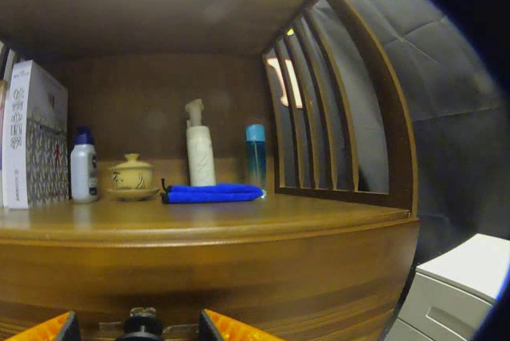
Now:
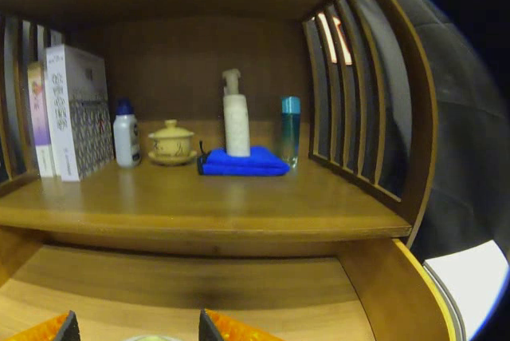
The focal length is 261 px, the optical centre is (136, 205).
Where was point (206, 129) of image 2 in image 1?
[168, 168]
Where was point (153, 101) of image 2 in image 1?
[114, 141]
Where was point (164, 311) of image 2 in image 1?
hidden
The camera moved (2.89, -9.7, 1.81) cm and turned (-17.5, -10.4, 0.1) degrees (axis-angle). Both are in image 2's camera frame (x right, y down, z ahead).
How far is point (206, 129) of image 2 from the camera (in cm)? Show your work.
In image 1: (168, 168)
Lens distortion: too large to triangulate
Depth by eye ≈ 51.0 cm
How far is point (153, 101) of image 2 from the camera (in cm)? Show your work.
In image 1: (114, 141)
Lens distortion: too large to triangulate
Depth by eye ≈ 51.1 cm
